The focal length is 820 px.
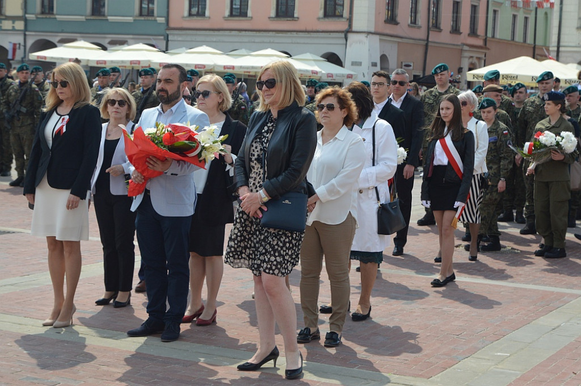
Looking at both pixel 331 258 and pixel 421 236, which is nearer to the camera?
pixel 331 258

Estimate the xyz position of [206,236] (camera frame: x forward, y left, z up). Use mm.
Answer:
(6785, 695, -360)

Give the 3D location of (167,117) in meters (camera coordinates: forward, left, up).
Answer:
(6.59, 1.00, 0.61)

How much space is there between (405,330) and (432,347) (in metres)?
0.51

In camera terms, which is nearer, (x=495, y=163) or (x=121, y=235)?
(x=121, y=235)

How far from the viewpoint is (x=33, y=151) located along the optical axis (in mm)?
6727

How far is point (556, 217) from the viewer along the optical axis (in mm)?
10500

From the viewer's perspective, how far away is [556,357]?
240 inches

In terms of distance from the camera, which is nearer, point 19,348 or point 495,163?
point 19,348

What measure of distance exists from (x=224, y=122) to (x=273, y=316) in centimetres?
200

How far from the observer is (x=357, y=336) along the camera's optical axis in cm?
658

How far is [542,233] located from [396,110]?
8.81ft

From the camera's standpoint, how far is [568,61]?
4412cm

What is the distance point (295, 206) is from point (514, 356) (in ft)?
6.96

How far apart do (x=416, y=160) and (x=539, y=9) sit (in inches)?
1954

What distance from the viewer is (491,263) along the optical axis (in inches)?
397

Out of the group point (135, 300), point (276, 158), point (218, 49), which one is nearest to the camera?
point (276, 158)

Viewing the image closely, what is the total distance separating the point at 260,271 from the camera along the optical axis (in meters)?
5.43

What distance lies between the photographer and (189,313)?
6961mm

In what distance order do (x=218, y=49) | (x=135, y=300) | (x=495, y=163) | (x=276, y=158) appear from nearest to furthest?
(x=276, y=158) → (x=135, y=300) → (x=495, y=163) → (x=218, y=49)

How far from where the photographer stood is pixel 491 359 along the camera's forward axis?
6.01 m

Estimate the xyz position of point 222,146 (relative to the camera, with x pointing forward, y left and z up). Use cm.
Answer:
(614, 51, 35)

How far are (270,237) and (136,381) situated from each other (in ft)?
4.18
